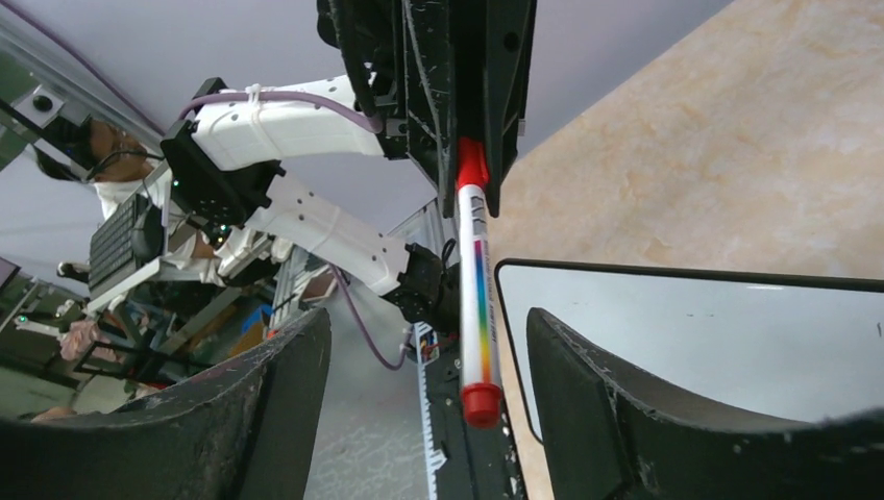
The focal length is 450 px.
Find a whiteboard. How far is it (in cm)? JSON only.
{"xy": [765, 341], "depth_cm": 27.0}
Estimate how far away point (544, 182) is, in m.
0.73
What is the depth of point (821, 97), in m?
0.49
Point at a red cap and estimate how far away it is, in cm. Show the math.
Location: (480, 395)
Opposite edges: (481, 383), (481, 428)
Span in the image = 428 - 383 = 45 px
Real span ≈ 1.1 cm
Depth = focal length × real span / span in the image = 450 × 1.1 / 45 = 11.0 cm
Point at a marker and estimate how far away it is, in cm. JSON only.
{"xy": [480, 364], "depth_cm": 11.2}
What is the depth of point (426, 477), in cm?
57.2
